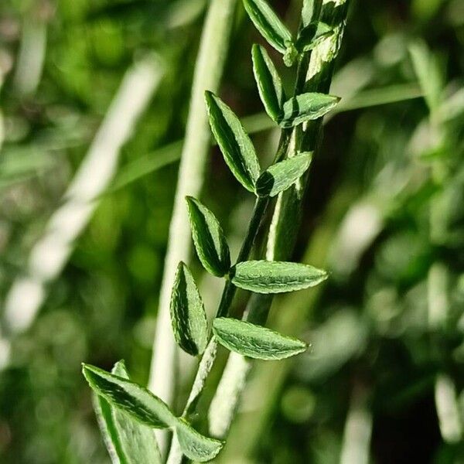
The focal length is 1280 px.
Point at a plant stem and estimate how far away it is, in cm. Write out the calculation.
Pixel: (220, 312)
Edges: (169, 463), (283, 138)
Apparent size = sqrt((283 - 169)^2 + (463 - 138)^2) = 344 px
True size: about 4.1 cm
Depth = focal length * true size / apparent size = 1280 * 4.1 / 344 = 15.3 cm
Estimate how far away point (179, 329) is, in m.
0.151
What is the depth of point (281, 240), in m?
0.164
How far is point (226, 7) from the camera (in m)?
0.193
